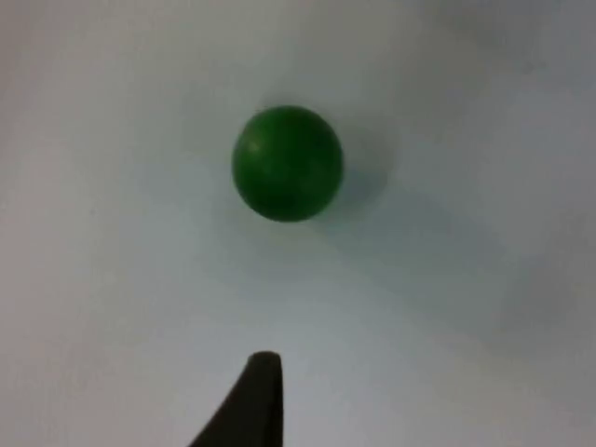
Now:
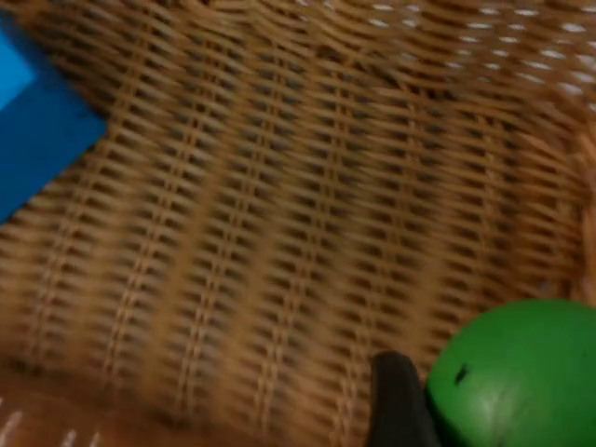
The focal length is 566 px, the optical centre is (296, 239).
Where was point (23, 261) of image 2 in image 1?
out of view
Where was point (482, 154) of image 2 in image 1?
out of view
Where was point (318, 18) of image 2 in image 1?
out of view
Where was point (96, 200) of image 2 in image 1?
out of view
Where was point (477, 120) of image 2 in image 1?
out of view
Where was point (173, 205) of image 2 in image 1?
out of view
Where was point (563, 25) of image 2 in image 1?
out of view
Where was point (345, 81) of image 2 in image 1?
out of view
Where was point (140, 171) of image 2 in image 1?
out of view
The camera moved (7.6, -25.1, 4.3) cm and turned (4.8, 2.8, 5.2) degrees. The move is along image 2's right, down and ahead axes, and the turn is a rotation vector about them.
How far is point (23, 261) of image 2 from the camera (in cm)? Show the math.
In image 1: out of view, so can't triangulate
Estimated depth ≈ 19.2 cm
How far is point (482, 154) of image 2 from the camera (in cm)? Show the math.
In image 1: out of view, so can't triangulate
Estimated depth ≈ 20.2 cm
